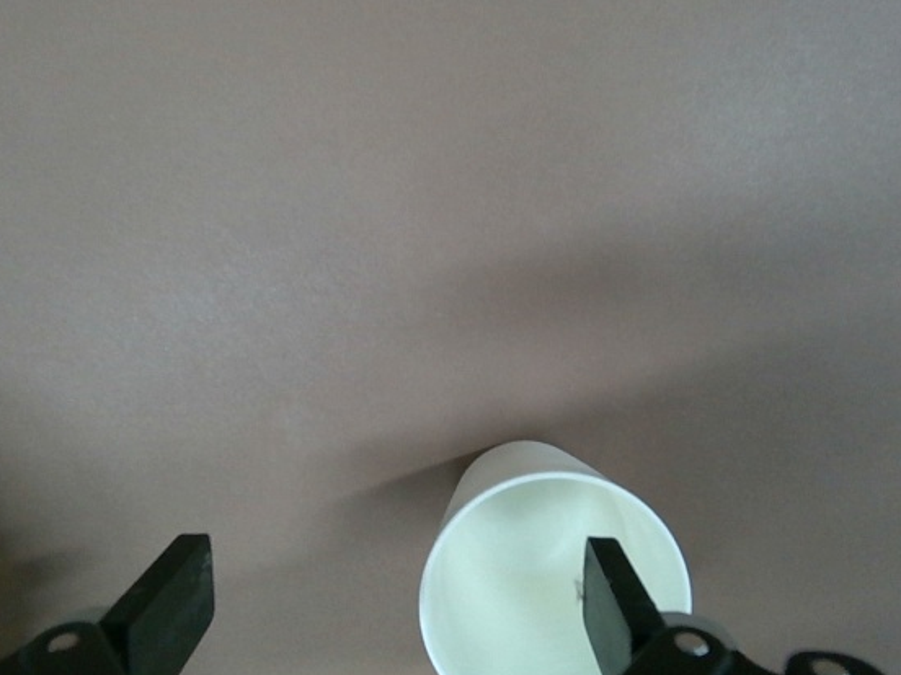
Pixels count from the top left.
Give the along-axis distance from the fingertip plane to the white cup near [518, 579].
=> 8.2 centimetres
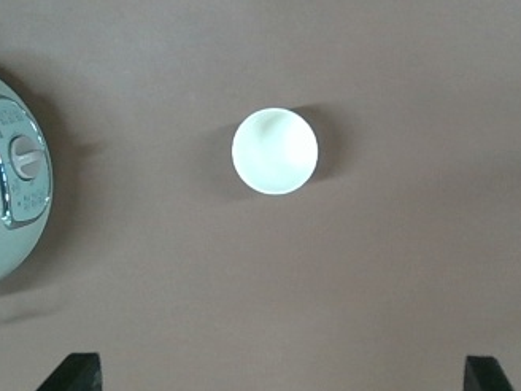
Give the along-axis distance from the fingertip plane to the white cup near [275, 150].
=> 42.4 centimetres
